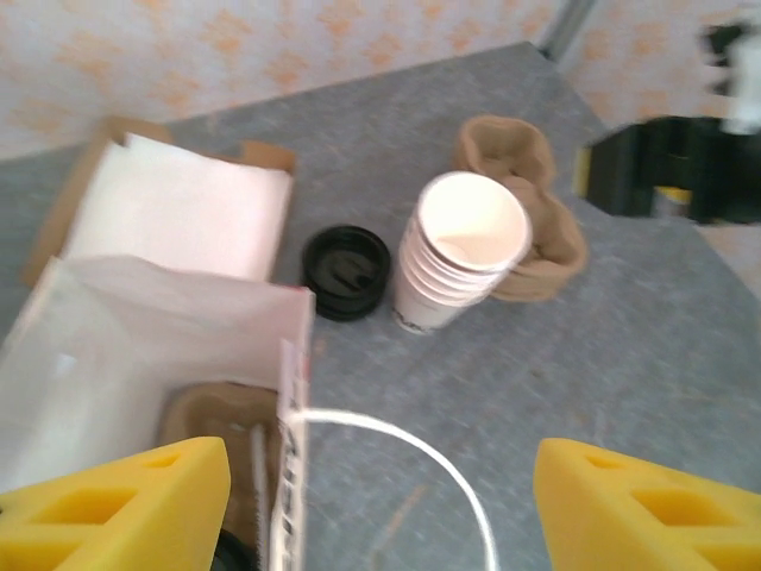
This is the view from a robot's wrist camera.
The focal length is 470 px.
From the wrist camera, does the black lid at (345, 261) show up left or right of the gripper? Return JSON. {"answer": "left"}
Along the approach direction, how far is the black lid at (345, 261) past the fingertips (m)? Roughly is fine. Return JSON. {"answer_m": 0.38}
